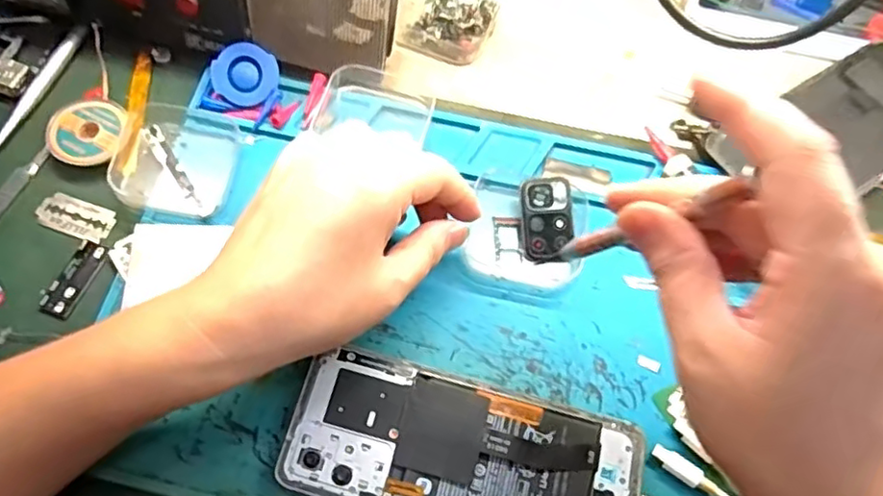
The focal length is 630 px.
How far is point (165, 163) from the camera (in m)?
0.345
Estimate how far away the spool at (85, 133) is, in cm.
35.7
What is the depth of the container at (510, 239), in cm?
33.6
